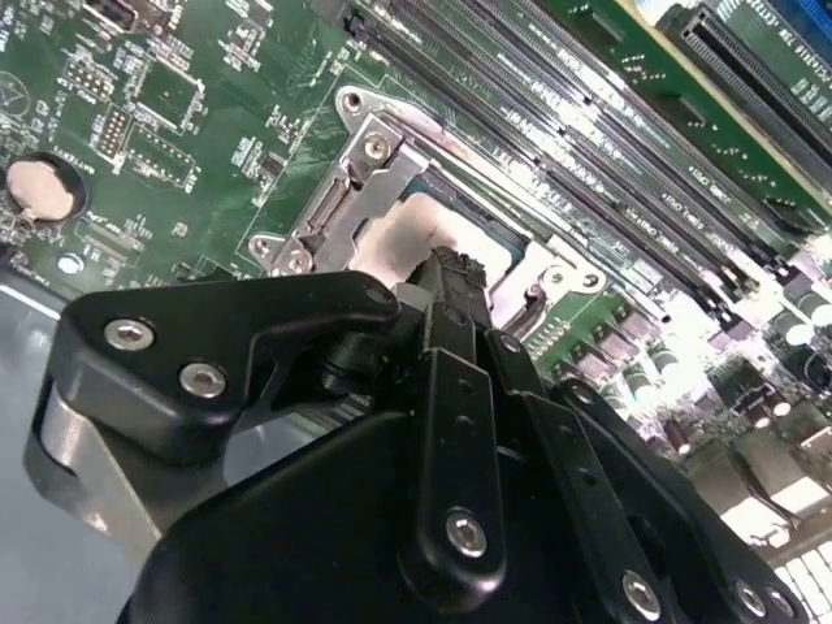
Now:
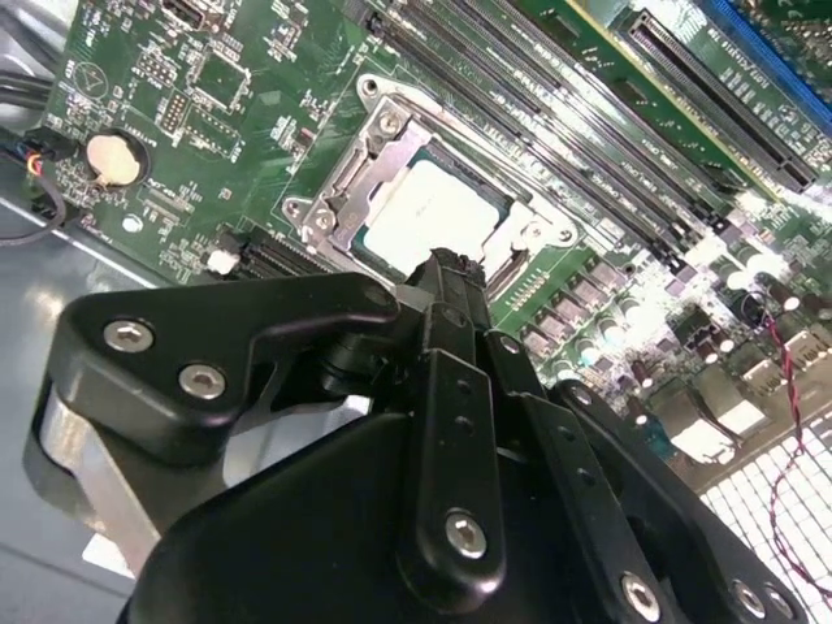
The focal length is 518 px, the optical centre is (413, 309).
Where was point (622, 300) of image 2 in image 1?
[656, 354]
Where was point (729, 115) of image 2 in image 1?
[804, 138]
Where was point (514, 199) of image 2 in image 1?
[529, 238]
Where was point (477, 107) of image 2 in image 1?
[485, 127]
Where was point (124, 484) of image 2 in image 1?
on the gripper
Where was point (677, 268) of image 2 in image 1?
[729, 323]
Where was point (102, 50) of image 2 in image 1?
[18, 56]
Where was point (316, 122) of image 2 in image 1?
[286, 145]
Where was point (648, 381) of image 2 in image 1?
[685, 447]
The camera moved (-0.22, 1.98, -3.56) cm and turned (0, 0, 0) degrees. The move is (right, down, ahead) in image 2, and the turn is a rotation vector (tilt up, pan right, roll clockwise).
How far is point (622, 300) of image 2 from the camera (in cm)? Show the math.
Same point in image 1: (656, 354)
Lens distortion: small
Corrected for the turn = (656, 354) rotated by (0, 0, 0) degrees = (656, 354)
Disparity in y = 354 - 300 = 54 px
Pixels from centre = 354 - 309 = 45 px
Depth = (focal length * move down - pixels from centre * move ahead) / disparity = (518 * 1.98 - 45 * (-3.56)) / 54 = (1025.64 - (-160.2)) / 54 = 1185.84 / 54 = 22.0 cm
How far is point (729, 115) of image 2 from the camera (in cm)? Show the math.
Same point in image 1: (804, 138)
Lens distortion: small
Corrected for the turn = (804, 138) rotated by (0, 0, 0) degrees = (804, 138)
Disparity in x = 804 - 729 = 75 px
Pixels from centre = 804 - 413 = 391 px
Depth = (focal length * move right - pixels from centre * move ahead) / disparity = (518 * (-0.22) - 391 * (-3.56)) / 75 = (-113.96 - (-1391.96)) / 75 = 1278 / 75 = 17.0 cm
